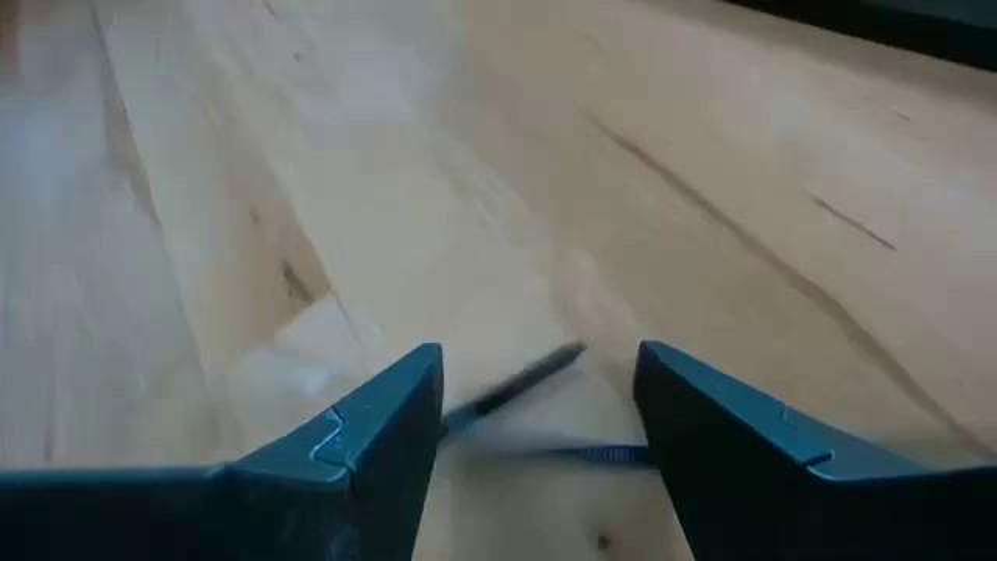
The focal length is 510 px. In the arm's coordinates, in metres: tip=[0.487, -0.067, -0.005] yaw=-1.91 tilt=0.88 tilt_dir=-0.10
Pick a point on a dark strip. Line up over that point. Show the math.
Dark strip: at (514, 387)
Spot straight below the gripper: (552, 371)
Error right in the picture ≈ -0.008 m
Error up in the picture ≈ -0.003 m
Picture right, in the arm's axes = (cos(yaw), sin(yaw)) = (cos(-1.91), sin(-1.91)) = (-0.333, -0.943)
Picture up, in the arm's axes = (-sin(yaw), cos(yaw)) = (0.943, -0.333)
Move = error right × picture right + error up × picture up = -0.008 × (-0.333, -0.943) + (-0.003) × (0.943, -0.333) = (0.000, 0.009) m
New position = tip + move = (0.487, -0.067) + (0.000, 0.009) = (0.487, -0.058) m
Distance to move = √(0.000² + 0.009²) = 0.009 m
Lined up to begin with (within 0.02 m)? 0.009 < 0.02, so yes
